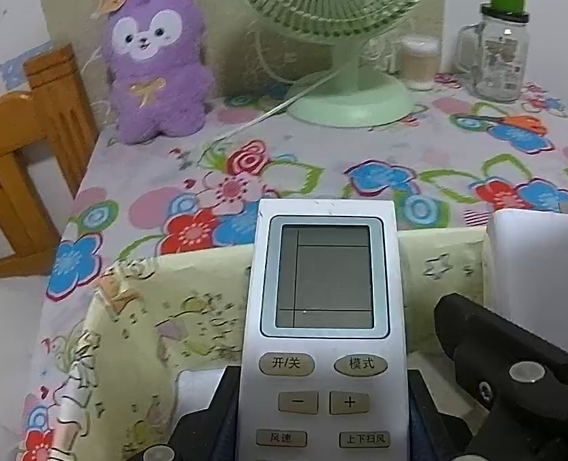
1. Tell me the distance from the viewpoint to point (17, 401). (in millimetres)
Around 312 mm.
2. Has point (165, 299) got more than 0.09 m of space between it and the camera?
Yes
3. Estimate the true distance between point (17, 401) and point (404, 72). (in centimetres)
That's roughly 63.9 cm.
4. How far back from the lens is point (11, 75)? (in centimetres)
Roughly 49.6 cm.
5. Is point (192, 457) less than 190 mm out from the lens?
Yes
